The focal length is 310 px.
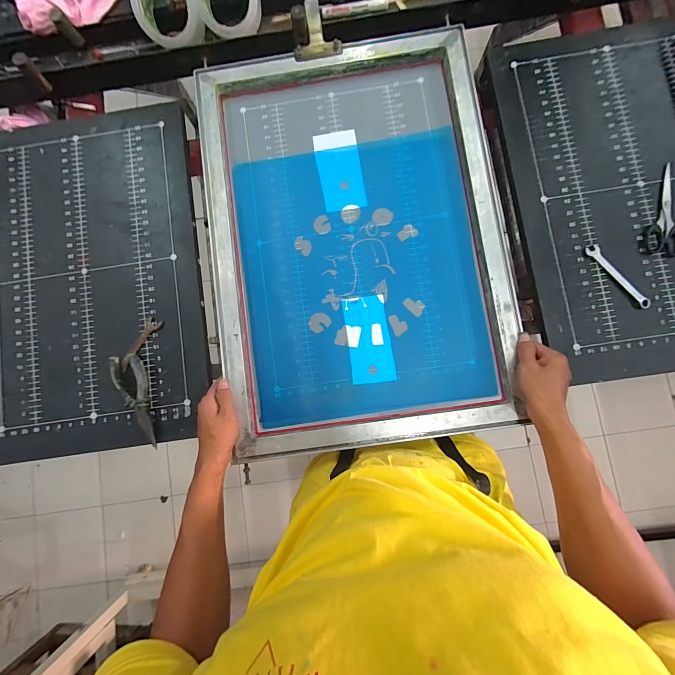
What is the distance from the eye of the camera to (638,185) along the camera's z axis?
1.721 ft

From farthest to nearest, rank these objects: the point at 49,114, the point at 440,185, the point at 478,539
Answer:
the point at 49,114 > the point at 440,185 > the point at 478,539

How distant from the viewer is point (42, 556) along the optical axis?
1.458 meters

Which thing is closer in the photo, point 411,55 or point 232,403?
point 232,403

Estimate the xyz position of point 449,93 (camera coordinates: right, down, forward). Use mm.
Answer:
(194, -422, 532)

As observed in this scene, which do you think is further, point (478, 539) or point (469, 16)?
point (469, 16)

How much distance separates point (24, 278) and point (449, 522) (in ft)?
2.503

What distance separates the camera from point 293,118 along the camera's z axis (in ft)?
1.807

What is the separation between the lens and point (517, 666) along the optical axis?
6.47 inches

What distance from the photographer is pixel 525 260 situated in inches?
20.53

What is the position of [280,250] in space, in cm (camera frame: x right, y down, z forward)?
(-9.7, -14.9, 52.8)

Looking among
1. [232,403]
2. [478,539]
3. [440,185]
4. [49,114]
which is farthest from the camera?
[49,114]

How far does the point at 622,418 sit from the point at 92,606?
2.573 meters

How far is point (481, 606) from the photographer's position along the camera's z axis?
0.196 meters

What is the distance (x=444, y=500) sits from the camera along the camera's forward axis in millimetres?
302

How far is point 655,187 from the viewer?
0.517m

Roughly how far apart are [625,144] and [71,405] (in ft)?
3.412

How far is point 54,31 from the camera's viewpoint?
1.803 ft

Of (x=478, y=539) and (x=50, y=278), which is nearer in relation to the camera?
(x=478, y=539)

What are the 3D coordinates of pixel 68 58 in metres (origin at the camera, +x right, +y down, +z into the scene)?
(-0.514, -0.533, 0.590)

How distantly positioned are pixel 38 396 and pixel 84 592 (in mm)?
1559

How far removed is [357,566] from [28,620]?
7.246ft

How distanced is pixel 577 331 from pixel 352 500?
0.448 meters
